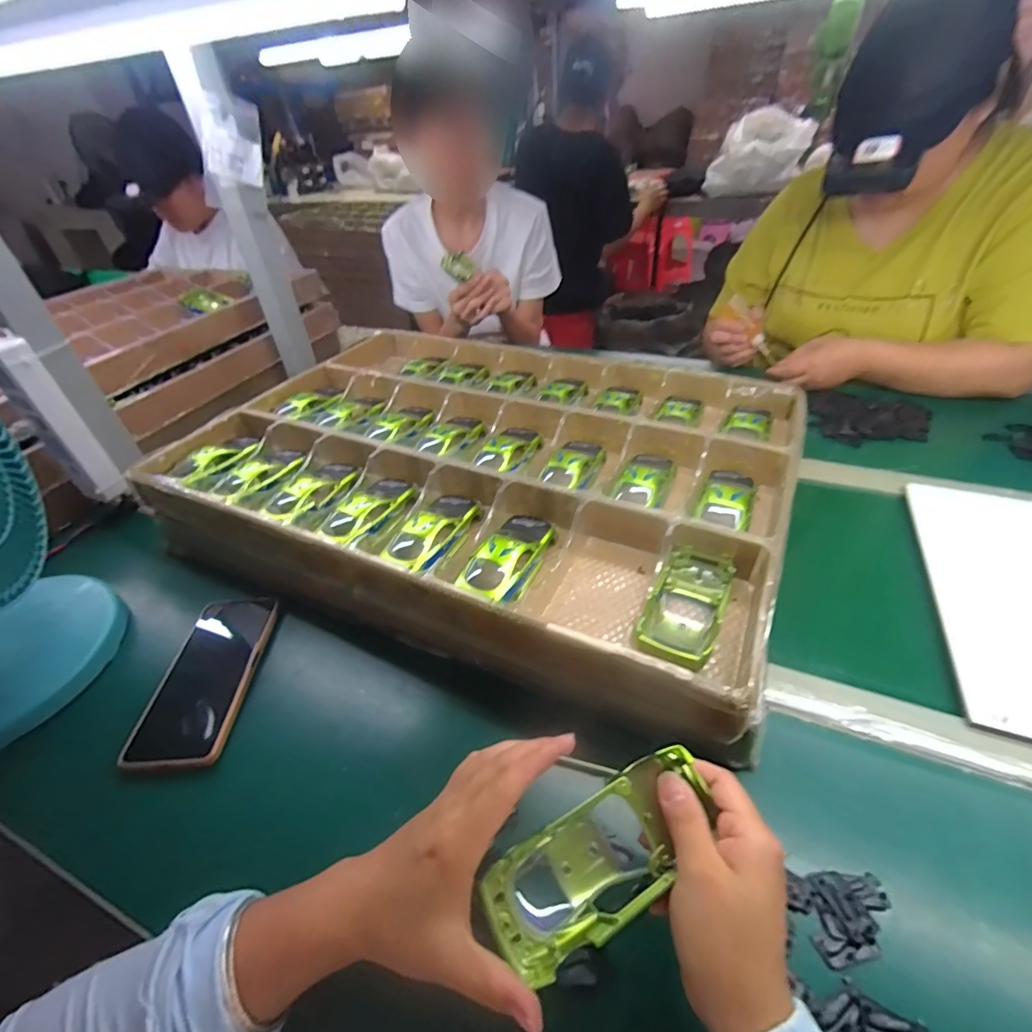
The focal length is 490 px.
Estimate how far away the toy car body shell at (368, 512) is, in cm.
50.2
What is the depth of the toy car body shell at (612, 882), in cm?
26.6
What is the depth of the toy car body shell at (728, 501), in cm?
48.1
